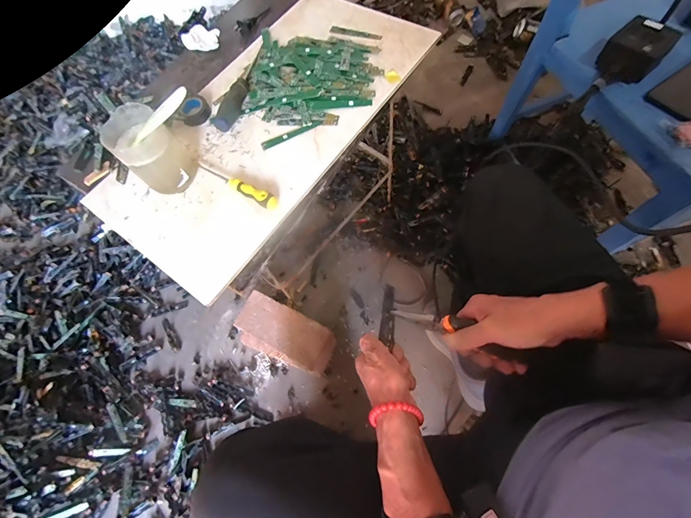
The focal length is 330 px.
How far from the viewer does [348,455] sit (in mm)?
393

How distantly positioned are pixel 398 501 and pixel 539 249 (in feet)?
1.105

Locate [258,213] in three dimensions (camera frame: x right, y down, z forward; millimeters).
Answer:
(-124, -64, 468)

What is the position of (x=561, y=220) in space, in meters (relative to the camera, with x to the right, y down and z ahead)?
(0.275, -0.049, 0.420)

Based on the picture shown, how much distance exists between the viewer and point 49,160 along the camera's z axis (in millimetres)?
1098

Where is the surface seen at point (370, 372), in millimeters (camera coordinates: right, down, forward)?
(28, 124, 361)

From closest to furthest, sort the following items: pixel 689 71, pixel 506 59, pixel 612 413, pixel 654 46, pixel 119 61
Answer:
pixel 612 413
pixel 654 46
pixel 689 71
pixel 506 59
pixel 119 61

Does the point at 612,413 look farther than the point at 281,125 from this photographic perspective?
No

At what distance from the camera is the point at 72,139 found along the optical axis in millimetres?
1145

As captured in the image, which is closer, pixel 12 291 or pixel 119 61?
pixel 12 291

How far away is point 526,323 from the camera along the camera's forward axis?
329mm

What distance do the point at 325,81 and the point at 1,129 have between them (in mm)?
1312

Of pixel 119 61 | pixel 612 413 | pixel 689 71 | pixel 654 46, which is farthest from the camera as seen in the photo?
pixel 119 61

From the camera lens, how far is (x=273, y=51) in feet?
1.906

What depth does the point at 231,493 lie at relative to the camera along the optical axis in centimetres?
31.5

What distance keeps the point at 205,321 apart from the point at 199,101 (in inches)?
21.94

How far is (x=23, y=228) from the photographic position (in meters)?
1.001

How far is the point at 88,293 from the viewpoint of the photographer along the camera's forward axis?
88.1 centimetres

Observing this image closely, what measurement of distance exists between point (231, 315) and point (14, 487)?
517 millimetres

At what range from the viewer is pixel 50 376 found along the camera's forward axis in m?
0.766

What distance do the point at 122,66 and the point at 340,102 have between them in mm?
1111

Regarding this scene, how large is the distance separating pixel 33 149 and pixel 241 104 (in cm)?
107.2
